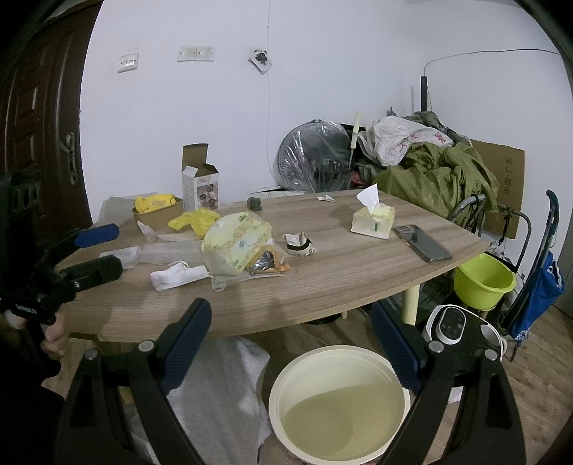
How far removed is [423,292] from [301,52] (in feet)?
5.02

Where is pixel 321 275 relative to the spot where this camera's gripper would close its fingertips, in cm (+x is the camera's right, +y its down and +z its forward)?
(5.2, 2.5, 22.9)

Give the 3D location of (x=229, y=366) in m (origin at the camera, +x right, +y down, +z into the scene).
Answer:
(-0.106, 0.226, 0.332)

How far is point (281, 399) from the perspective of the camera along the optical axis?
28.4 centimetres

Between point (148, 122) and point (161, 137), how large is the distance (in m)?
0.09

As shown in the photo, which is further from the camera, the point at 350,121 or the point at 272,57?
the point at 350,121

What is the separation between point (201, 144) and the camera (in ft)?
2.01

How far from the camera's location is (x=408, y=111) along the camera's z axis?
1.45m

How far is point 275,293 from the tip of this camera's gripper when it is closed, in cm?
19.9

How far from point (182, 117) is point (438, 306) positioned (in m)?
1.33

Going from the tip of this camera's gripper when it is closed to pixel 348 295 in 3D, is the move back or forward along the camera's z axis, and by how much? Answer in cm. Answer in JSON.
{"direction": "forward", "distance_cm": 18.0}

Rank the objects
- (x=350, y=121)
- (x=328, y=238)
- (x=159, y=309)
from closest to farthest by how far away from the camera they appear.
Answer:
(x=159, y=309)
(x=328, y=238)
(x=350, y=121)

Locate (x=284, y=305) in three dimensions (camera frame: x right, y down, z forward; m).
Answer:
(-0.007, 0.093, 0.298)

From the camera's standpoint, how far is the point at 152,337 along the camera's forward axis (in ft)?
0.74

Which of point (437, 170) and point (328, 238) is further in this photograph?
point (437, 170)

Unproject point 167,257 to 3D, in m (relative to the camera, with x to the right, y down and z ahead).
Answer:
(-0.242, 0.037, 0.387)

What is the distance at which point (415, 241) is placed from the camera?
1.415ft

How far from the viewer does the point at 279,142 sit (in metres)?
1.01

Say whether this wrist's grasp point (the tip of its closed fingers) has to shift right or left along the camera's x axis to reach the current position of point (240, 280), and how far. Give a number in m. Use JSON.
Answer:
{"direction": "left", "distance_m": 0.081}

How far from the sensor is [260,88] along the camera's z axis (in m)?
0.85

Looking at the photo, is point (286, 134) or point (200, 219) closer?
point (200, 219)

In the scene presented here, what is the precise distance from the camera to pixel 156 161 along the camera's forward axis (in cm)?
75.1

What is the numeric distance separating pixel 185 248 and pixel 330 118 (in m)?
1.08

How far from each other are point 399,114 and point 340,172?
3.484 ft

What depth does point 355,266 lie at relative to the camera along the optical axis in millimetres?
379

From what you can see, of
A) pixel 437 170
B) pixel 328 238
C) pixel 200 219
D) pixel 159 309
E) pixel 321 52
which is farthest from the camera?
pixel 321 52

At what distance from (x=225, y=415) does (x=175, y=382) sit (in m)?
0.28
